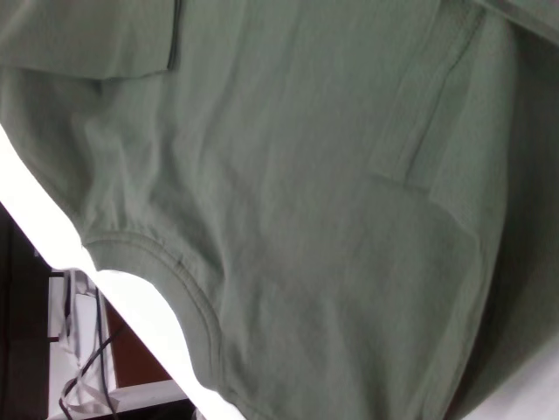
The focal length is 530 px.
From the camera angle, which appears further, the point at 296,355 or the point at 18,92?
the point at 18,92

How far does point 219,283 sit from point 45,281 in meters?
0.660

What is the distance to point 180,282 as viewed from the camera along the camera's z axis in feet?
1.082

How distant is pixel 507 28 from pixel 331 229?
114mm

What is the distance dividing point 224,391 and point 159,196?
131 millimetres

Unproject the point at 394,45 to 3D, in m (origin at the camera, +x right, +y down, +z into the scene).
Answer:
(0.050, -0.076, 0.242)

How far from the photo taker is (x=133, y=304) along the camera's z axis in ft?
1.203

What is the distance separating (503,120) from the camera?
20.6cm

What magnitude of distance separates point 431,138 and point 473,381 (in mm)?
102

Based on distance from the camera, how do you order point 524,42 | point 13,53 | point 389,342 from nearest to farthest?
point 524,42 → point 389,342 → point 13,53

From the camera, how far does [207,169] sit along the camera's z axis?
32.2 cm

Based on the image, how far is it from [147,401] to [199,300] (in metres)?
0.465

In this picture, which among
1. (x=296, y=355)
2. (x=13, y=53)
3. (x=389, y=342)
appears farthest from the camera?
(x=13, y=53)

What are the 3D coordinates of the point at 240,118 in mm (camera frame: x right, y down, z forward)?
(-25, -54, 306)

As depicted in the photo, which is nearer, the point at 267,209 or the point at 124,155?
the point at 267,209

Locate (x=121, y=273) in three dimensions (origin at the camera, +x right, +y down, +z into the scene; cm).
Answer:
(-11.5, 4.3, 37.6)

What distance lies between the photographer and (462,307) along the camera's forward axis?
0.709ft

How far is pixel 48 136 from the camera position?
401mm

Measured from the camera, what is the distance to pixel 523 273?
0.675 feet

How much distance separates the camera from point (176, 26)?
1.165 ft

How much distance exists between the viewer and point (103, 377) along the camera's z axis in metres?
0.715

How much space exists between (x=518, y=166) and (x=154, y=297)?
0.788 feet

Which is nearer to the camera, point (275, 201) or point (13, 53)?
point (275, 201)
